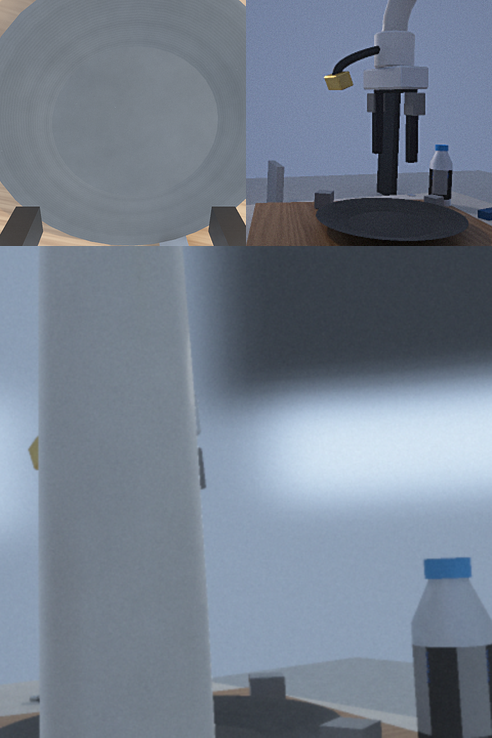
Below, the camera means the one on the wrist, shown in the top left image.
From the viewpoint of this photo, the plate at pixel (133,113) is 24.8 cm away.
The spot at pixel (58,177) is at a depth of 27.1 cm.
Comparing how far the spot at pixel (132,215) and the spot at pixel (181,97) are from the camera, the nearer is the spot at pixel (181,97).
